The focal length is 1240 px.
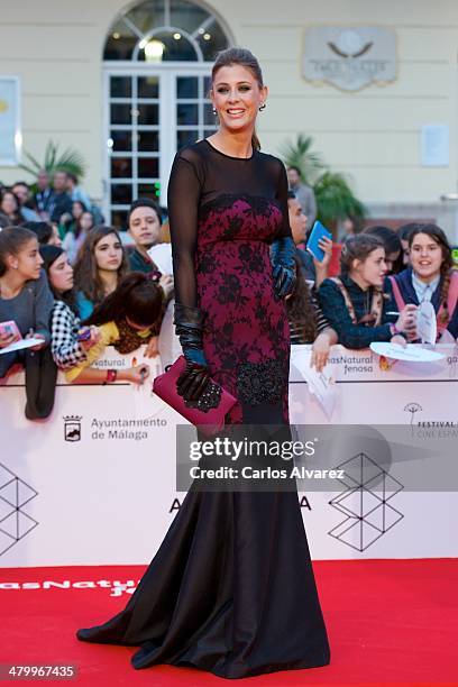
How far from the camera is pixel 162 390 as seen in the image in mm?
4215

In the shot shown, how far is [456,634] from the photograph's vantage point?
15.2ft

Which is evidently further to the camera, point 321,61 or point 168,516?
point 321,61

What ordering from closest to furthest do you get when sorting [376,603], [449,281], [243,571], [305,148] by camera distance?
1. [243,571]
2. [376,603]
3. [449,281]
4. [305,148]

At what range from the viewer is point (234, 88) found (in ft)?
13.9

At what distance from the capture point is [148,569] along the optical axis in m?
4.39

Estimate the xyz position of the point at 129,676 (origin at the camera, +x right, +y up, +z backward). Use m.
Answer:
(-0.33, -1.11, -4.11)

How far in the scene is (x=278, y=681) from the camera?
404 centimetres

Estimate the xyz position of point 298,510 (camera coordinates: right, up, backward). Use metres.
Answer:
(0.24, -0.59, -4.36)

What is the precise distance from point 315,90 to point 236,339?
1284 cm

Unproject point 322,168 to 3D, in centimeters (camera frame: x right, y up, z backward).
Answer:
(124, 232, -1642)

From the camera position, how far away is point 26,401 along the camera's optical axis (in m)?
5.96

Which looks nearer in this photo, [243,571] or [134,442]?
[243,571]

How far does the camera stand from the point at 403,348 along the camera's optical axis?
602 centimetres

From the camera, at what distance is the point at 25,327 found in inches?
236

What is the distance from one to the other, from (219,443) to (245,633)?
0.64m

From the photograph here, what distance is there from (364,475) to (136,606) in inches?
79.3

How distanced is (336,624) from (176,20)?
12986 mm

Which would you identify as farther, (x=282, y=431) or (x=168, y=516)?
(x=168, y=516)

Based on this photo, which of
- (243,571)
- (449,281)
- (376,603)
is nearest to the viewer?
(243,571)

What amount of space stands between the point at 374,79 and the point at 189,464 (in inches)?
455

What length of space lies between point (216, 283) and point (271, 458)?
25.3 inches

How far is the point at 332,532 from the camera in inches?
239
